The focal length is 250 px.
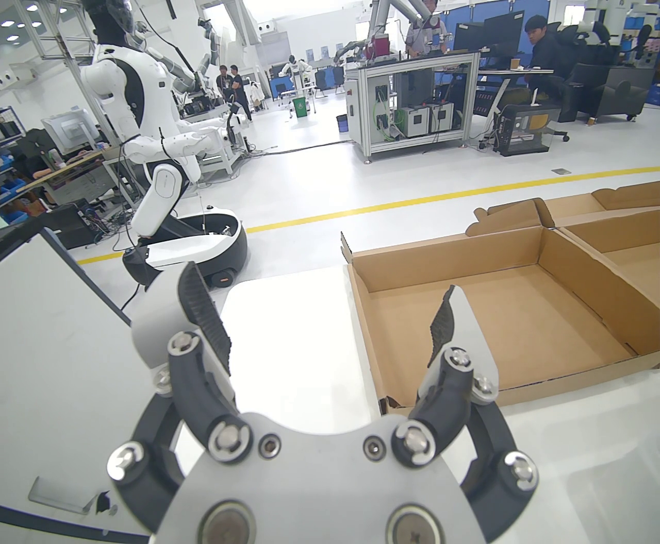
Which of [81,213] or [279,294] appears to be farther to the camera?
[81,213]

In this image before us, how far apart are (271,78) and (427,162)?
5312 millimetres

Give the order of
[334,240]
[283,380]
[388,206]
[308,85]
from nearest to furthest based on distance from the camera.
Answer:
[283,380], [334,240], [388,206], [308,85]

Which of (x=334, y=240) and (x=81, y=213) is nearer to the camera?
(x=334, y=240)

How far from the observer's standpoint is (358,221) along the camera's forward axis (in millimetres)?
1958

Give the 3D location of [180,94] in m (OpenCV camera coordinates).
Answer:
(-1.810, -2.327, 3.016)

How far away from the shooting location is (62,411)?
1.153 feet

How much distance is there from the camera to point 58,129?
2474mm

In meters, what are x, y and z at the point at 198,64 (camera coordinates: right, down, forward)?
(-2.024, -3.462, 3.816)

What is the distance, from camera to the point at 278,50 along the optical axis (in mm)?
5180

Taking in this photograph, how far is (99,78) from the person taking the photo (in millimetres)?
857

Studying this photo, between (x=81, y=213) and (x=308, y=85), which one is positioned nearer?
(x=81, y=213)

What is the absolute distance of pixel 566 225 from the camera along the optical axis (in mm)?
365

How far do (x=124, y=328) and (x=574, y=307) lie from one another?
0.800 m

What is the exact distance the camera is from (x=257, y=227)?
2.177 meters

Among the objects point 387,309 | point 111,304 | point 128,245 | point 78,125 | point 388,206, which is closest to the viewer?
point 387,309

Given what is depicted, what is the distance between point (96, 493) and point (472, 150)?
3530 millimetres

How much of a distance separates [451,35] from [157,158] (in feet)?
11.117

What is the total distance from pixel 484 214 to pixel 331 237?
1.359m

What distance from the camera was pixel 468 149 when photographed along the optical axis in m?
2.669

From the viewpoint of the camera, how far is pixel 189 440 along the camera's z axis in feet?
0.886

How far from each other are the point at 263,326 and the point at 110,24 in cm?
147.5

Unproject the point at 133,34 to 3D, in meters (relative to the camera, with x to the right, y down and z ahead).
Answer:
(-0.889, -1.140, 1.040)
